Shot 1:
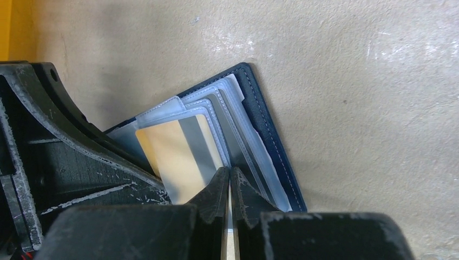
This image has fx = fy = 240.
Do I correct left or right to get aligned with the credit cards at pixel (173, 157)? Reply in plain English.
Left, no doubt.

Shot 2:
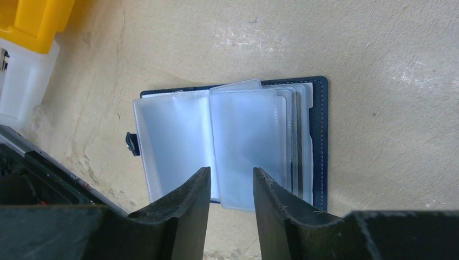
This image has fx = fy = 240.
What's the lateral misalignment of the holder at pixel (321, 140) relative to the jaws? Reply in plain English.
About 6.1 centimeters right, I think.

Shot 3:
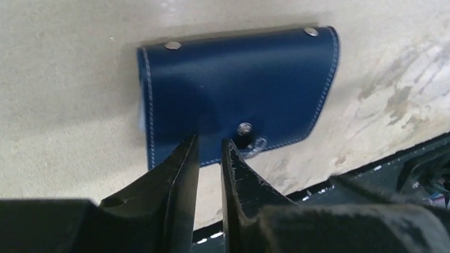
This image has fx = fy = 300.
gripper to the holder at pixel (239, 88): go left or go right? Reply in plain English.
Right, judging by the image.

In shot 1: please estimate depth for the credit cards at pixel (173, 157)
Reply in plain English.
16.2 centimeters from the camera.

